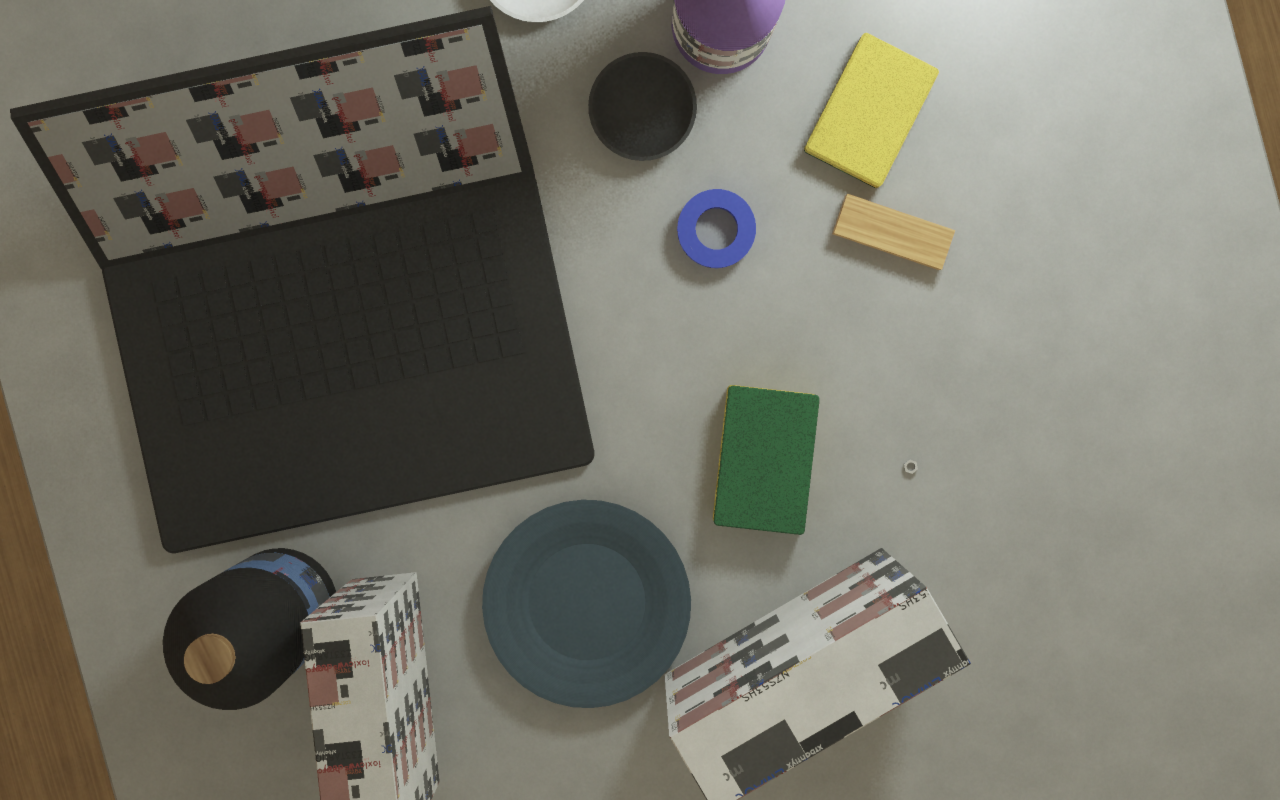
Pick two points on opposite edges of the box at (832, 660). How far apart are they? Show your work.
Real size ~ 19.0 cm
Opposite edges: (678, 750), (934, 601)
Size in the image = sqrt((934 - 678)**2 + (750 - 601)**2) = 296 px
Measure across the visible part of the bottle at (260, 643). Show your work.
Real size ~ 8.3 cm
Opposite edges: (219, 574), (283, 681)
Size in the image = sqrt((283 - 219)**2 + (681 - 574)**2) = 125 px
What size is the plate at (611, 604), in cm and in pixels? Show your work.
Real size ~ 15.7 cm
Opposite edges: (482, 604), (690, 604)
Size in the image = 690 - 482 = 208 px
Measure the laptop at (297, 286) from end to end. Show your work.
Real size ~ 33.5 cm
Opposite edges: (114, 326), (547, 233)
Size in the image = sqrt((547 - 114)**2 + (326 - 233)**2) = 443 px
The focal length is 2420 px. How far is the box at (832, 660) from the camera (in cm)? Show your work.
Distance = focal length * real size / size in the image = 2420 * 19.0 / 296 = 155.3 cm
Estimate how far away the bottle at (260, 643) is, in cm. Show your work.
Distance = focal length * real size / size in the image = 2420 * 8.3 / 125 = 160.7 cm
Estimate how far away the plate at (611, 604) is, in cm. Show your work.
Distance = focal length * real size / size in the image = 2420 * 15.7 / 208 = 182.7 cm
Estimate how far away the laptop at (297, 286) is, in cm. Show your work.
Distance = focal length * real size / size in the image = 2420 * 33.5 / 443 = 183.0 cm
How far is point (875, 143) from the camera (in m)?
1.808
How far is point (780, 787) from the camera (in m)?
1.847
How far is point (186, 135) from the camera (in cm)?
169.6
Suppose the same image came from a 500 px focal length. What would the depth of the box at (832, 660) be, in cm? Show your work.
Distance = focal length * real size / size in the image = 500 * 19.0 / 296 = 32.1 cm
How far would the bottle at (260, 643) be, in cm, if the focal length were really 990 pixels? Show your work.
Distance = focal length * real size / size in the image = 990 * 8.3 / 125 = 65.7 cm
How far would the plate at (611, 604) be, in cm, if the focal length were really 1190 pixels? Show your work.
Distance = focal length * real size / size in the image = 1190 * 15.7 / 208 = 89.8 cm
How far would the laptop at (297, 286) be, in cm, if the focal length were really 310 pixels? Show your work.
Distance = focal length * real size / size in the image = 310 * 33.5 / 443 = 23.4 cm
